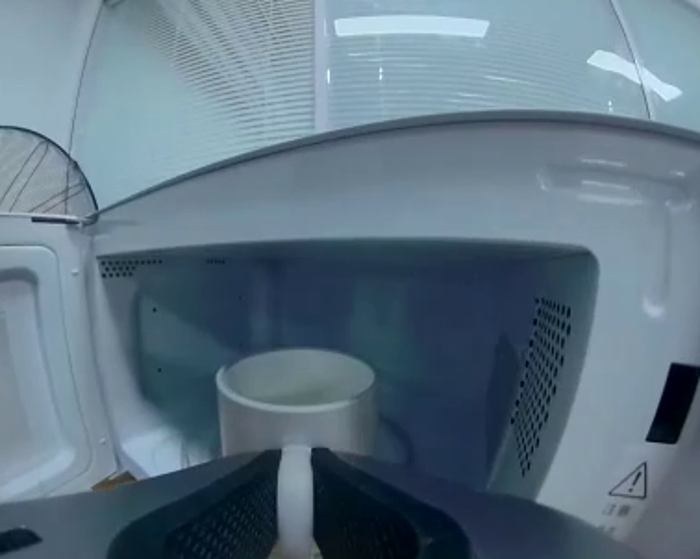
**For this image, determine the depth of the point at (58, 352). I need it in mm.**
137 mm.

**Report the depth difference of the point at (134, 213) with respect to the point at (280, 221). I need it in mm.**
40 mm.

**Which object lies further away from the lens, the point at (156, 173) or the white cup near (297, 391)?**
The point at (156, 173).

